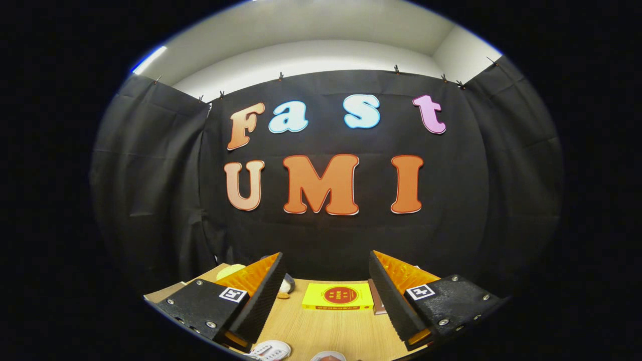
1. Please report the distance between the lens and the flat yellow box at (338, 296).
Options: 46.8 cm | 31.4 cm
46.8 cm
2. Please report the distance between the lens and point (454, 178).
Options: 103.6 cm | 72.6 cm
72.6 cm
3. Please report the distance between the lens and point (235, 111).
Options: 146.9 cm | 211.1 cm | 303.3 cm | 102.3 cm
102.3 cm
4. Please report the distance between the lens and point (355, 95).
Options: 85.5 cm | 149.6 cm
85.5 cm
5. Please report the distance between the lens and point (315, 125).
Options: 42.3 cm | 88.6 cm
88.6 cm
